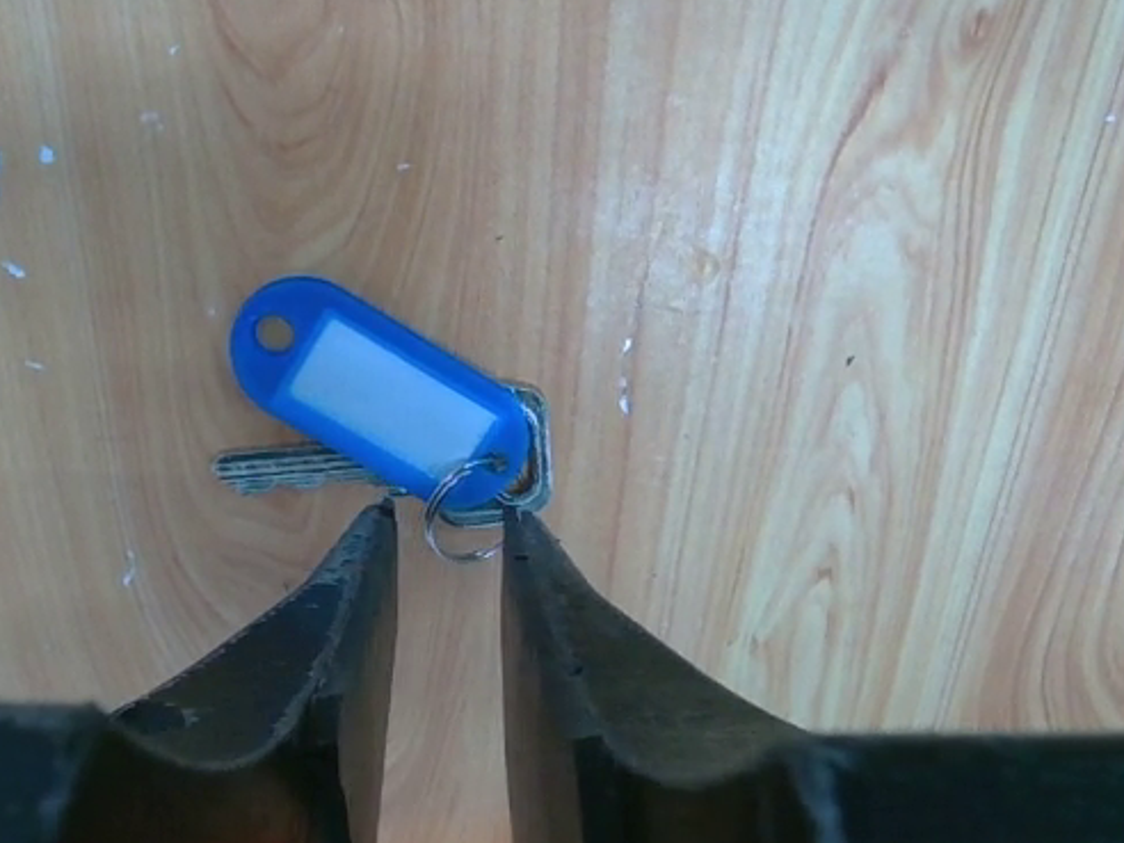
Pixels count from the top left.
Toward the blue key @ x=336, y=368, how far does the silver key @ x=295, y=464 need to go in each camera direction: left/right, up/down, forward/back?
0.008 m right, 0.015 m up, 0.015 m back
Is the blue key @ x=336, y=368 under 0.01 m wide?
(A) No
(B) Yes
(A) No
